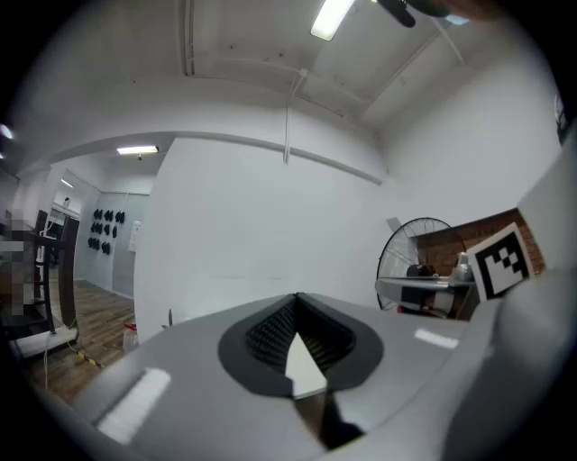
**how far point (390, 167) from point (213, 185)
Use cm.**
193.3

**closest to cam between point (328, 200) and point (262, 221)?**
point (262, 221)

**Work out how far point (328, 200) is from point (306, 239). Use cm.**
41.2

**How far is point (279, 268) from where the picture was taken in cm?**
86.5

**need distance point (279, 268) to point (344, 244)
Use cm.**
56.8

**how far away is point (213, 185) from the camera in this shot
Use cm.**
84.6

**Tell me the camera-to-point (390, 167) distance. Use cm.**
138.7

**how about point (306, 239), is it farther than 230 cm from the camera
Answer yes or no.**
No.

